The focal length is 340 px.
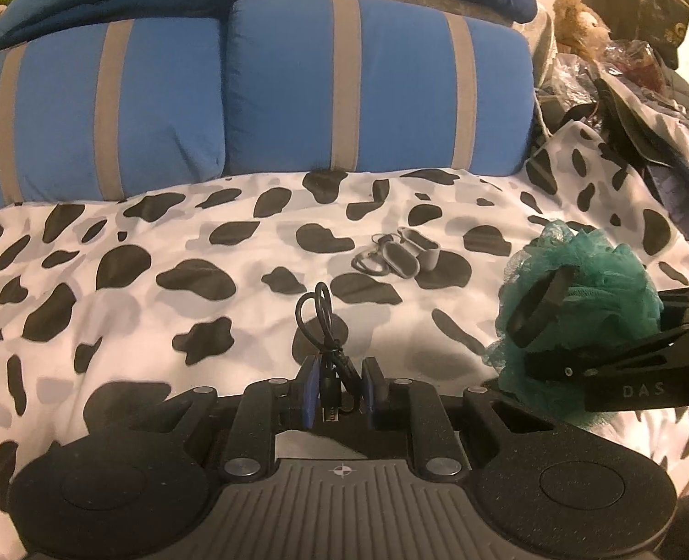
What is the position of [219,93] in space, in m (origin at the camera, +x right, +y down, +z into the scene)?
(-0.198, -0.297, 0.458)

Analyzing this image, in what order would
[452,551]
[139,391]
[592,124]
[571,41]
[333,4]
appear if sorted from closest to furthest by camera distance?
[452,551], [139,391], [333,4], [592,124], [571,41]

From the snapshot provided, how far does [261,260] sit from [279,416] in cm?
30.2

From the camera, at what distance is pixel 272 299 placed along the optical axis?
32.9 cm

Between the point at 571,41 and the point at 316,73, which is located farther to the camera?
the point at 571,41

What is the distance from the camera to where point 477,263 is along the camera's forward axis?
38.8 cm

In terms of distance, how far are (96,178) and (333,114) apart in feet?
1.303

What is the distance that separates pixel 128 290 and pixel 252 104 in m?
0.335

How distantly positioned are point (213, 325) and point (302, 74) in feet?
1.296

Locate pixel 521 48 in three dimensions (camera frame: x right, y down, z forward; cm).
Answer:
(35.9, -47.0, 50.3)

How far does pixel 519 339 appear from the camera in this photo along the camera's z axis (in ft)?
0.477

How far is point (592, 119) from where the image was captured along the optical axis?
0.503m

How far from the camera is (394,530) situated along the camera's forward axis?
0.142 ft

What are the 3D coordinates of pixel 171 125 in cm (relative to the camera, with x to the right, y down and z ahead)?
(-26.0, -23.5, 43.0)

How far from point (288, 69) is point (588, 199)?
0.574m

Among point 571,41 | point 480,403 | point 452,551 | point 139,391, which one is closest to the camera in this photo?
point 452,551

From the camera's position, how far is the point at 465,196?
0.495m

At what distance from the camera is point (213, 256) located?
0.361 metres

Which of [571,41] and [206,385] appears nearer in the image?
[206,385]

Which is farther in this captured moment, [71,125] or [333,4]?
[333,4]

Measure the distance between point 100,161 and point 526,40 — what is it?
32.77 inches

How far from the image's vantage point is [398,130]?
52.2 centimetres

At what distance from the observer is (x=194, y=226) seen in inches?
15.02
